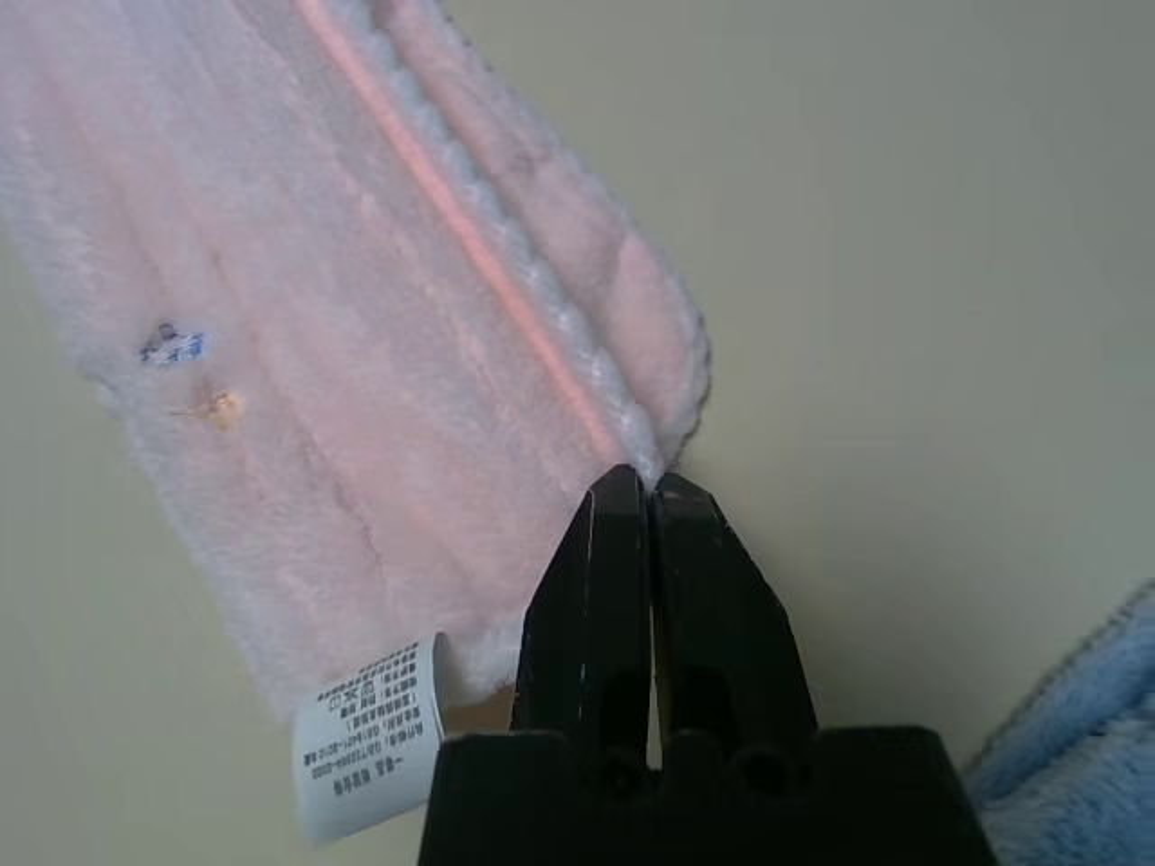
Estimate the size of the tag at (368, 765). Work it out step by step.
True span ≈ 2.2 cm
Endpoints: (361, 670), (373, 824)
Span in the image = √((373 − 361)² + (824 − 670)²) = 154 px
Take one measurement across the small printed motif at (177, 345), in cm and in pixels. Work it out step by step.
True span ≈ 1.3 cm
Endpoints: (145, 345), (204, 345)
Span in the image = 204 − 145 = 59 px
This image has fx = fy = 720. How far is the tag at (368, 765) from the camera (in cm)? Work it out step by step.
Depth = focal length × true span ÷ span in the image = 720 × 2.2 ÷ 154 = 10.3 cm
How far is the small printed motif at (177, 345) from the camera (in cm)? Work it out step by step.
Depth = focal length × true span ÷ span in the image = 720 × 1.3 ÷ 59 = 15.9 cm
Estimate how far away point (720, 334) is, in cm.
17.4
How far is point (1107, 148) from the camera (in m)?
0.20
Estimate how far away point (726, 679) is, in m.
0.08
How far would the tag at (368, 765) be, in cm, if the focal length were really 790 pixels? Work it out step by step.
Depth = focal length × true span ÷ span in the image = 790 × 2.2 ÷ 154 = 11.3 cm
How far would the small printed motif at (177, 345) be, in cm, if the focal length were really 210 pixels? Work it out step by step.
Depth = focal length × true span ÷ span in the image = 210 × 1.3 ÷ 59 = 4.6 cm
